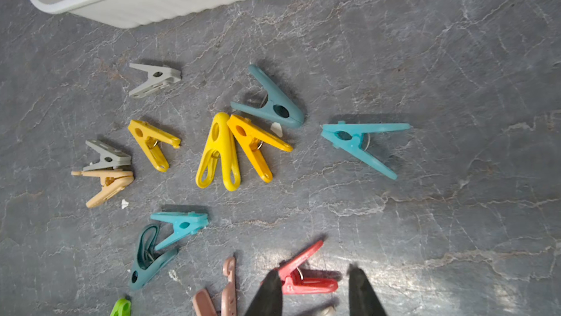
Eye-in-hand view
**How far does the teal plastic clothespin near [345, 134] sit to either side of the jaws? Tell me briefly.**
Something like 2.3 cm right.

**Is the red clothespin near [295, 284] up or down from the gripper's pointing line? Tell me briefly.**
Go down.

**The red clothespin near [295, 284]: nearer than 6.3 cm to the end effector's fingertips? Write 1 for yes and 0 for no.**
0

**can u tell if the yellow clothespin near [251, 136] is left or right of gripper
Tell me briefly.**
My answer: left.

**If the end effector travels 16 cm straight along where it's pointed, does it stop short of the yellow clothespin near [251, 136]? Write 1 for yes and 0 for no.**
0

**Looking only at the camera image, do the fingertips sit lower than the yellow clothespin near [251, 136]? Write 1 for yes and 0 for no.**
1.

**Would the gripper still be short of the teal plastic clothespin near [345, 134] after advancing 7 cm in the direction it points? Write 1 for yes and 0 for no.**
1

